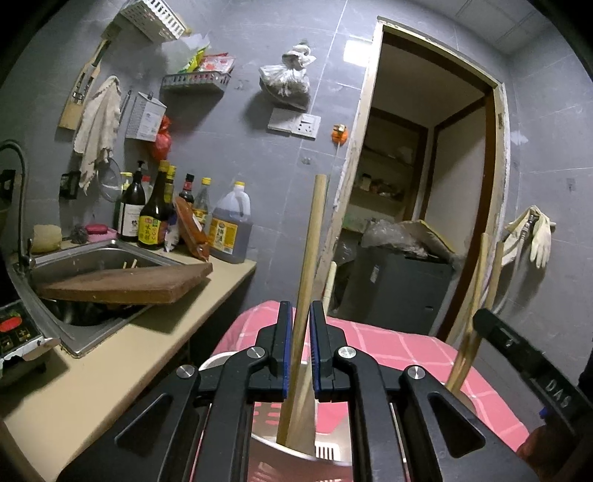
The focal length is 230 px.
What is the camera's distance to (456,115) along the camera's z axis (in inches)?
49.15

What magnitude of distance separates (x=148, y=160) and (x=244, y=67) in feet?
1.71

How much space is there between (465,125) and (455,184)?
0.49m

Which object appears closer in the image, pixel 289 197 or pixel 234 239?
pixel 234 239

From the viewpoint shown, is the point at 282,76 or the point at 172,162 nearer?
the point at 282,76

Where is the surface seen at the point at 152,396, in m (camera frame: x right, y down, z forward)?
(-0.045, 0.045, 0.049)

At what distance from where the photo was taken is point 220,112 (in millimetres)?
696

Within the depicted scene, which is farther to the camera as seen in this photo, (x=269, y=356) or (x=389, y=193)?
(x=389, y=193)

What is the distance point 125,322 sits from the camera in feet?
0.83

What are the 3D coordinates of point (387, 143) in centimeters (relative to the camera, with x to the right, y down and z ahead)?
(85.6, -101.8, 188.4)

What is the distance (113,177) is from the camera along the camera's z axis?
0.54m

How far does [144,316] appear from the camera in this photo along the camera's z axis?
0.29m

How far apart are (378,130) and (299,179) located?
1.65 m

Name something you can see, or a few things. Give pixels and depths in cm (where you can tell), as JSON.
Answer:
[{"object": "metal cup", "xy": [466, 402]}, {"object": "counter", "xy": [122, 355], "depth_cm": 19.8}]

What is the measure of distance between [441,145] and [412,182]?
0.47 metres

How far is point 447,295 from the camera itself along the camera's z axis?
1.15 m

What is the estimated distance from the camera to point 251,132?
706 millimetres

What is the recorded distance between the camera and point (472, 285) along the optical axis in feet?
2.58
